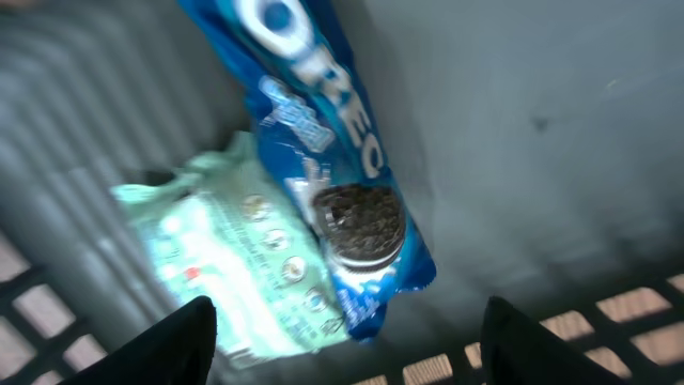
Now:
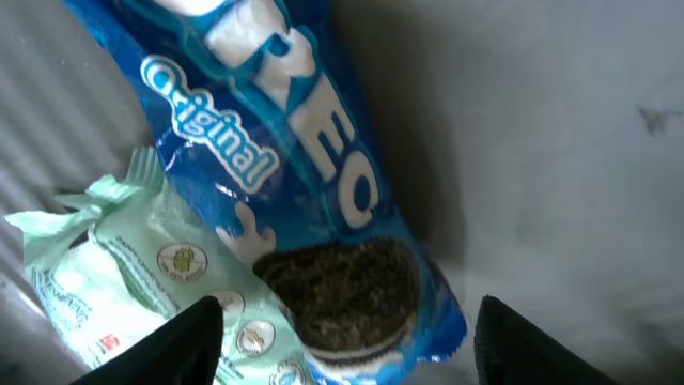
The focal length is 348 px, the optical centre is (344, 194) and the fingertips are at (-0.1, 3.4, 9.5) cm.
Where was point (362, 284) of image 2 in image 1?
[374, 213]
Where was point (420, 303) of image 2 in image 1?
[406, 234]
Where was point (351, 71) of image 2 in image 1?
[364, 93]
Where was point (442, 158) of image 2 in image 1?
[416, 148]
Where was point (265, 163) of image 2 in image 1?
[326, 137]
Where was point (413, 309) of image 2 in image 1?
[402, 237]
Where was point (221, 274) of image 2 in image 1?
[279, 218]
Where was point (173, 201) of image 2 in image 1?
[255, 166]
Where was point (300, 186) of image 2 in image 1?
[343, 151]
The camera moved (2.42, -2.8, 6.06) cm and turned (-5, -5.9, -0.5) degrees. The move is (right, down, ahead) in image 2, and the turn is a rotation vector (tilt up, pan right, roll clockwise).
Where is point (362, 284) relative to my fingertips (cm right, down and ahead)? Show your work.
Match in image 1: (374, 213)
Lens distortion: small
Corrected for the turn = (374, 213) rotated by (5, 5.9, 0.5) degrees = (410, 183)
Parallax in y = 183 - 284 = -101 px
Pixels from centre = 183 - 194 = -11 px
Depth = (focal length × move down - pixels from centre × move ahead) / parallax = (348 × (-2.8) - (-11) × 6.06) / (-101) = (-974.4 - (-66.66)) / (-101) = -907.74 / (-101) = 9.0 cm
Right of the camera = (x - centre x) × depth / focal length = (362 - 344) × 9.0 / 348 = 0.5 cm
Down from the camera = (y - centre y) × depth / focal length = (284 - 194) × 9.0 / 348 = 2.3 cm
From the fingertips = (right, down, depth) - fingertips = (0.5, 2.3, 9.0) - (-0.1, 3.4, 9.5) = (0.6, -1.1, -0.5) cm
Between the fingers? maybe
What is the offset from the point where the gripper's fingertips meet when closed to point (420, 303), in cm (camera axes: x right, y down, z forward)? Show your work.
Match in image 1: (406, 234)
Lens distortion: small
Corrected for the turn = (406, 234) rotated by (5, 5.9, 0.5) degrees = (443, 205)
Parallax in y = 205 - 303 = -98 px
Pixels from centre = 205 - 194 = 11 px
Depth = (focal length × move down - pixels from centre × move ahead) / parallax = (348 × (-2.8) - 11 × 6.06) / (-98) = (-974.4 - 66.66) / (-98) = -1041.06 / (-98) = 10.6 cm
Right of the camera = (x - centre x) × depth / focal length = (420 - 344) × 10.6 / 348 = 2.3 cm
Down from the camera = (y - centre y) × depth / focal length = (303 - 194) × 10.6 / 348 = 3.3 cm
From the fingertips = (right, down, depth) - fingertips = (2.3, 3.3, 10.6) - (-0.1, 3.4, 9.5) = (2.4, -0.1, 1.1) cm
Between the fingers? maybe
